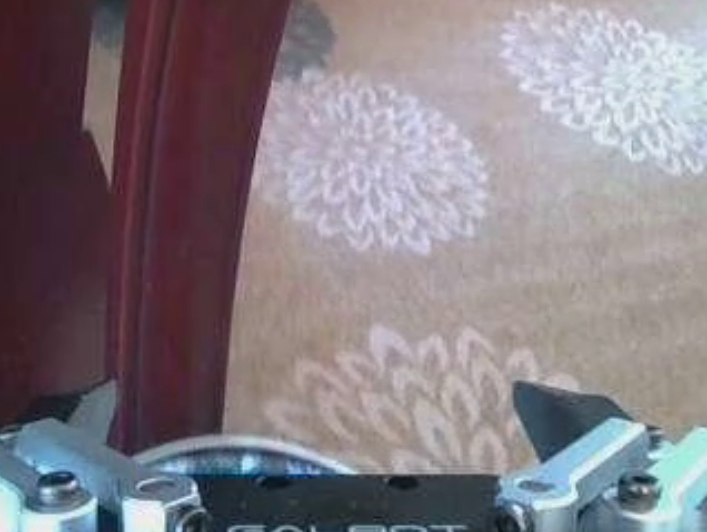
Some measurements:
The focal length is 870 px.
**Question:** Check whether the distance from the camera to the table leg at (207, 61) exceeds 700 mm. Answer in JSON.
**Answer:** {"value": false}

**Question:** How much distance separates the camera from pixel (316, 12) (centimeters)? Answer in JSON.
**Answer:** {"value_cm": 124.6}

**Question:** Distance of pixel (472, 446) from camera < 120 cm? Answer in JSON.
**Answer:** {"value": true}

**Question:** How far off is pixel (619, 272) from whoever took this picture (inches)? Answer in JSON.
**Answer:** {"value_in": 40.5}

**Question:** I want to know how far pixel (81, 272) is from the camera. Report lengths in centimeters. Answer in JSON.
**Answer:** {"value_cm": 72.2}

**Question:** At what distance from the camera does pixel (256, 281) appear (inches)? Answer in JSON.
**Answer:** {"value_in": 33.6}

